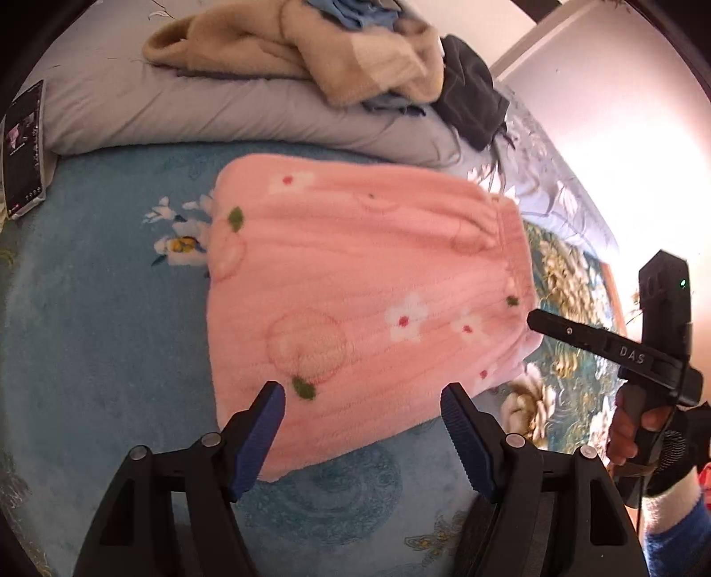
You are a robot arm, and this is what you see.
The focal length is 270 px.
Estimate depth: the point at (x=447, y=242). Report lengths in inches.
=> about 8.9 in
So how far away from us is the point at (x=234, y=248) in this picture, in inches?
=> about 6.5 in
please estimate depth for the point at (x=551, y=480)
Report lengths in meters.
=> about 0.056 m
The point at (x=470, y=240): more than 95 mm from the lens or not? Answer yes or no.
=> yes
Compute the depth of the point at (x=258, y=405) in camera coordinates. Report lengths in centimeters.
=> about 9.0 cm
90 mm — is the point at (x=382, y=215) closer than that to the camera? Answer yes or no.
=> no
